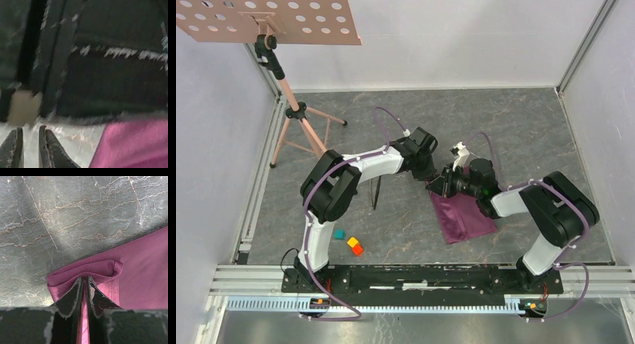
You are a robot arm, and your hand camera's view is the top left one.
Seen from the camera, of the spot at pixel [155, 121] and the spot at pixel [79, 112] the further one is the spot at pixel [155, 121].
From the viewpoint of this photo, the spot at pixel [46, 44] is 9 centimeters away.
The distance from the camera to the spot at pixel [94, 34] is 11 centimeters.
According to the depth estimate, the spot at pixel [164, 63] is 13 centimeters from the camera.
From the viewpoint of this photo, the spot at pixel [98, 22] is 11 centimeters away.
